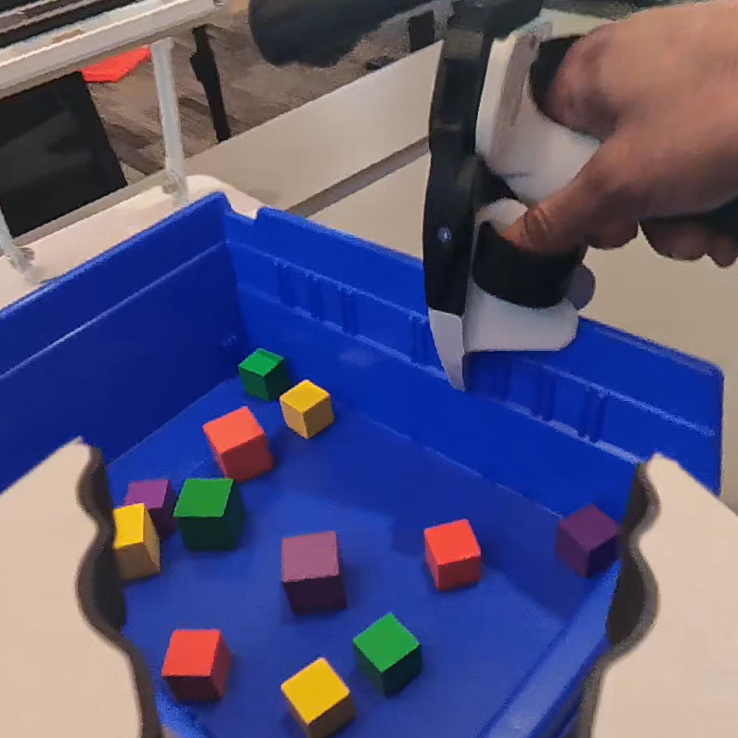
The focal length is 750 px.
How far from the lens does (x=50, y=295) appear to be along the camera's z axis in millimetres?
371

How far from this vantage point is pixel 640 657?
0.078 metres

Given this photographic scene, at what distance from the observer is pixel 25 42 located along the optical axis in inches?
18.33

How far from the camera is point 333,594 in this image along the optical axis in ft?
1.026

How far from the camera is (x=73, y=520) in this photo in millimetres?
99

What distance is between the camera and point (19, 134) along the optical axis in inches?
50.19

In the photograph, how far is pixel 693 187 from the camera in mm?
250
